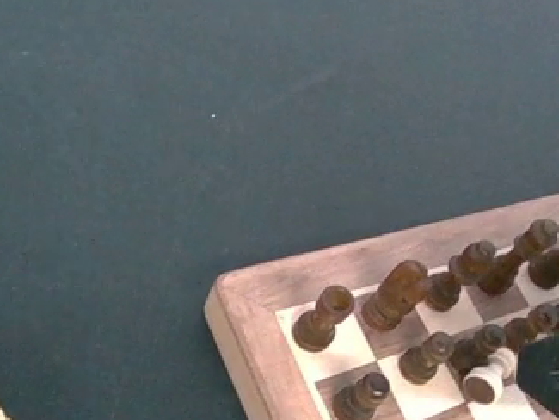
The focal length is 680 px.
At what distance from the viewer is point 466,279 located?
277 mm

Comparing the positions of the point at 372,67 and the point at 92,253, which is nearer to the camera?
the point at 92,253

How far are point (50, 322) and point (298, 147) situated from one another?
0.513ft

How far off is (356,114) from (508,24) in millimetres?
175

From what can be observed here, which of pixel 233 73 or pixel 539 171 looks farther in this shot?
pixel 539 171

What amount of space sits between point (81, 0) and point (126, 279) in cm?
16.7

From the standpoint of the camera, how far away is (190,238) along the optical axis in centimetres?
30.9

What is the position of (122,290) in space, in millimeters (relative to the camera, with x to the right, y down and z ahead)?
(-65, 34, 286)

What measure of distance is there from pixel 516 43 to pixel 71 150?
1.051 feet

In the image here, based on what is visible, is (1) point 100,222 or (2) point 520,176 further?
(2) point 520,176

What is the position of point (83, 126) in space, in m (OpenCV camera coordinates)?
(-0.091, -0.038, 0.328)

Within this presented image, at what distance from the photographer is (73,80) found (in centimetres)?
34.2

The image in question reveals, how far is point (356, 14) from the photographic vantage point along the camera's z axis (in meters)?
0.44

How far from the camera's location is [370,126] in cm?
38.7

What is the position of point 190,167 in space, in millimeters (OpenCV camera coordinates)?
(-42, -19, 333)

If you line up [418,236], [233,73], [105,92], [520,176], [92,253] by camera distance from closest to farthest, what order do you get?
[92,253] → [418,236] → [105,92] → [233,73] → [520,176]

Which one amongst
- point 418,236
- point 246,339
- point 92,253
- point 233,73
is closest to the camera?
point 246,339

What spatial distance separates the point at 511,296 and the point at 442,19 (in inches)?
9.00

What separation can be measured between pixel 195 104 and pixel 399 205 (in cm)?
11.8

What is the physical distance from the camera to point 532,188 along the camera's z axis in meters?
0.40

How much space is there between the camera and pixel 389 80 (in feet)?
1.36

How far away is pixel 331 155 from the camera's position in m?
0.36

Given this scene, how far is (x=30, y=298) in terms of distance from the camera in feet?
0.89
